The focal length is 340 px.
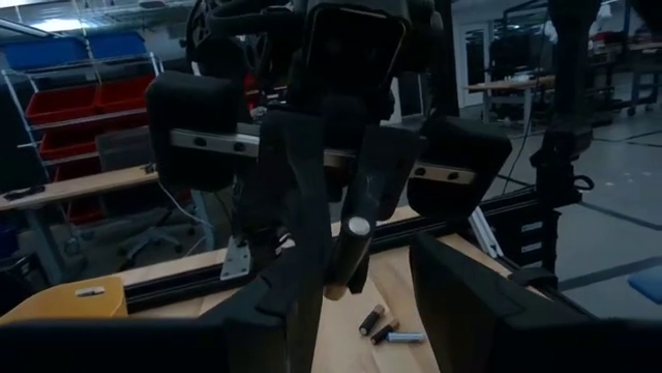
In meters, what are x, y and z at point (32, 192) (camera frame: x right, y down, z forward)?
(-2.319, 0.018, 2.557)

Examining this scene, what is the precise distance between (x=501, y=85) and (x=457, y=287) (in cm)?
485.8

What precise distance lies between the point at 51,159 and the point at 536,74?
523.1 cm

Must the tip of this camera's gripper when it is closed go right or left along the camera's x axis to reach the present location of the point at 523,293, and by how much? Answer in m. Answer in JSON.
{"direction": "right", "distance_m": 0.028}

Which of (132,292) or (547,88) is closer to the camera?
(132,292)

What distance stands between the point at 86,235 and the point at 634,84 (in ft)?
22.110

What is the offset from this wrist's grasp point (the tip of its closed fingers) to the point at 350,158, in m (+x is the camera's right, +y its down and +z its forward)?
(-0.001, -0.036, 0.072)

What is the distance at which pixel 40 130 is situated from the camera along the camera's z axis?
3076 mm

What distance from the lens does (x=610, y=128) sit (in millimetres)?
4225

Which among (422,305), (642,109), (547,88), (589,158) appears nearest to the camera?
(422,305)

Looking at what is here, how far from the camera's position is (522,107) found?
4067 millimetres

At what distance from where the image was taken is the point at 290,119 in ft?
0.515

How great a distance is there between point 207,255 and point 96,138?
3018 mm

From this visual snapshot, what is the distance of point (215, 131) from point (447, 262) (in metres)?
0.133

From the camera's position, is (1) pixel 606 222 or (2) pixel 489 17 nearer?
(1) pixel 606 222

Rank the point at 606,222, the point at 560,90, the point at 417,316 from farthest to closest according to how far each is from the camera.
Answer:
the point at 606,222, the point at 560,90, the point at 417,316

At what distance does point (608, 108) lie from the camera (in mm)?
4417

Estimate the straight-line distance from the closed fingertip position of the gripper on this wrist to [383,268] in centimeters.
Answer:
47.6

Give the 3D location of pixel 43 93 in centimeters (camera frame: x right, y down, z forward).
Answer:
(-273.1, -90.5, 313.0)

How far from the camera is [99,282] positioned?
0.539 meters

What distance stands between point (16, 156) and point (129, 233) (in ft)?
4.155

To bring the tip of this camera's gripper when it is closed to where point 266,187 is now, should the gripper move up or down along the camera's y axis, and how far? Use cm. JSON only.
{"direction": "up", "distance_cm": 2.0}

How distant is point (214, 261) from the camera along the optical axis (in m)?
0.676

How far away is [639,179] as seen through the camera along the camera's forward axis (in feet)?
8.810

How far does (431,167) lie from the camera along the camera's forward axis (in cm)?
18.6

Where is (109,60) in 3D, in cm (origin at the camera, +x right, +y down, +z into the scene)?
(-222.6, -128.1, 329.3)
